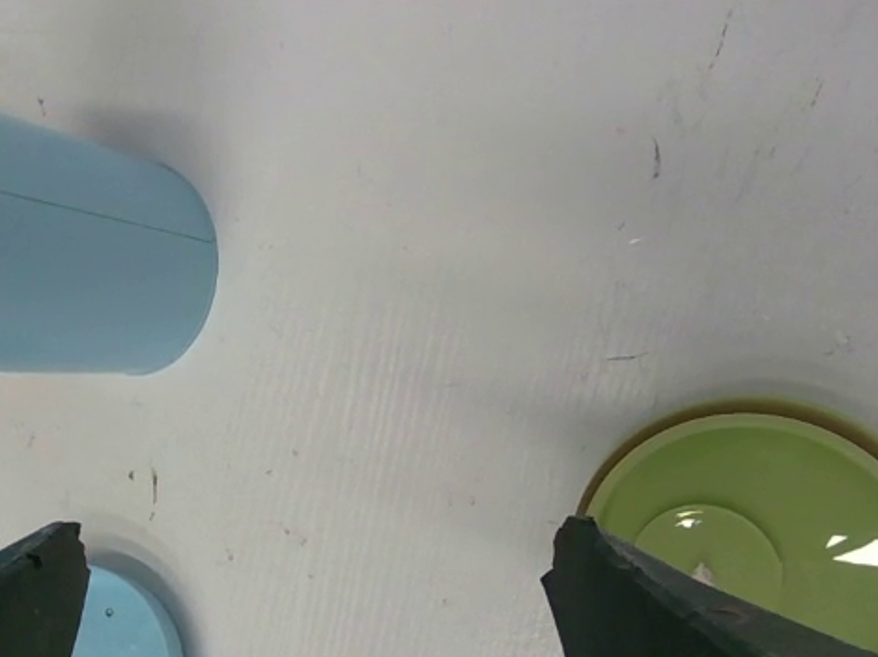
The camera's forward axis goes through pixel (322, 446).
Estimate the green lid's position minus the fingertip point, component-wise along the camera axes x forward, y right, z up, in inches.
4.3, 5.4, 0.1
